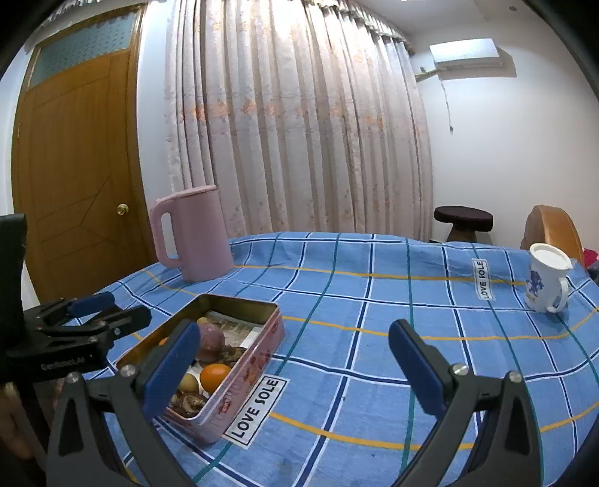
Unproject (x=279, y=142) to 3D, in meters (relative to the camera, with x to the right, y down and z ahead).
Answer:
(-0.079, -0.675, 1.238)

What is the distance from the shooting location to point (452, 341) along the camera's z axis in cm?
23.2

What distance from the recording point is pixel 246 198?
119.9cm

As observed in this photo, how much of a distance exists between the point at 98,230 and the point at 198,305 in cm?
94.1

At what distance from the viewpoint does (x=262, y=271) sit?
0.527 m

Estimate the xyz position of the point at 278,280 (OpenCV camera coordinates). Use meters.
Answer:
(-0.029, 0.050, 0.474)

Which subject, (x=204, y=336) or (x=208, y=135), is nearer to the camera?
(x=204, y=336)

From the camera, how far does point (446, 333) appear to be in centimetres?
24.9

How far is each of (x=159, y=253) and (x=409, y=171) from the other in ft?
6.999

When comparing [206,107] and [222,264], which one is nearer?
[222,264]

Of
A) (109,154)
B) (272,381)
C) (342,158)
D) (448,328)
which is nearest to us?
(272,381)

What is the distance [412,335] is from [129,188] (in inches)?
49.70

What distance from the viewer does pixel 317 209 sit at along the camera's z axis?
4.802ft

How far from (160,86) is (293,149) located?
34.37 inches

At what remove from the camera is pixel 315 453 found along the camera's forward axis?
0.469 feet

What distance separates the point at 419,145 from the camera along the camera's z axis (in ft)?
6.274

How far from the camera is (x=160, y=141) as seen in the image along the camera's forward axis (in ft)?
2.847

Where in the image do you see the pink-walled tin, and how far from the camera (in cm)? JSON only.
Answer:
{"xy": [243, 374], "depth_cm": 21.3}
